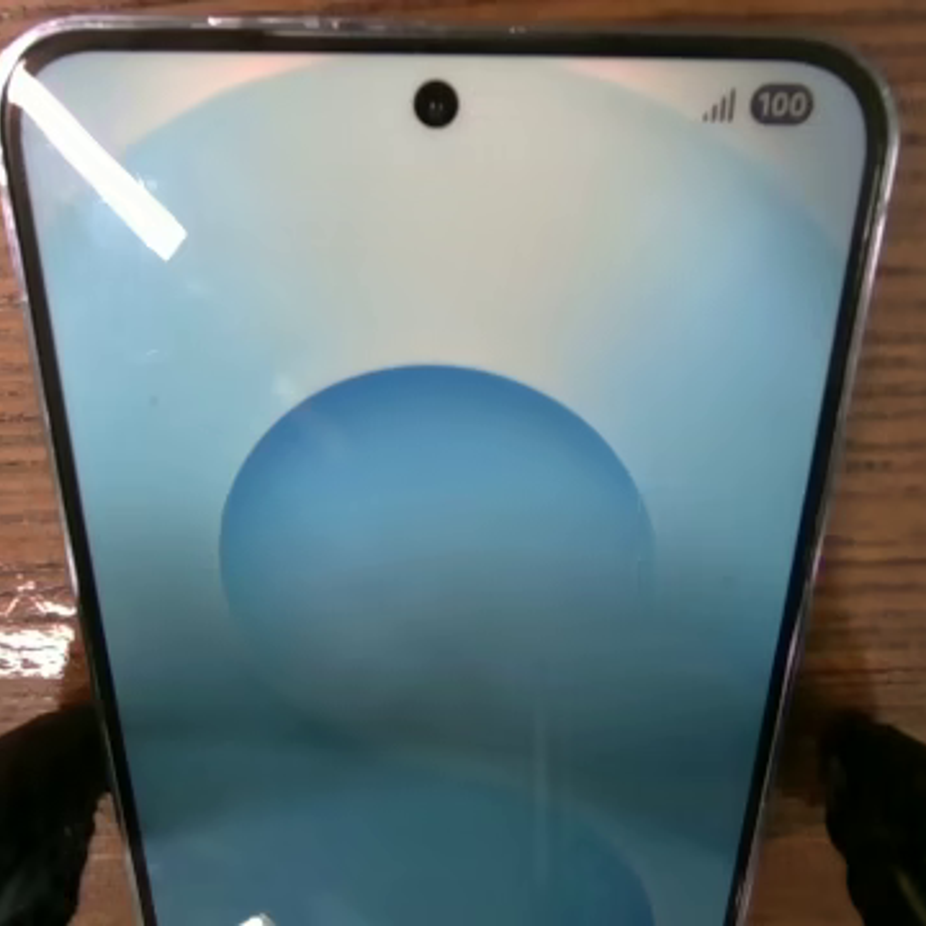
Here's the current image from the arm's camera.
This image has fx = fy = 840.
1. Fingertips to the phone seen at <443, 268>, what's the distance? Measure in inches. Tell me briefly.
The phone seen at <443, 268> sits 2.2 inches from the gripper's fingertips.
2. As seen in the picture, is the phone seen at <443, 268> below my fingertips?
No.
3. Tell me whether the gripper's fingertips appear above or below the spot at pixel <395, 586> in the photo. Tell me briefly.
In the photo, the gripper's fingertips are below the spot at pixel <395, 586>.
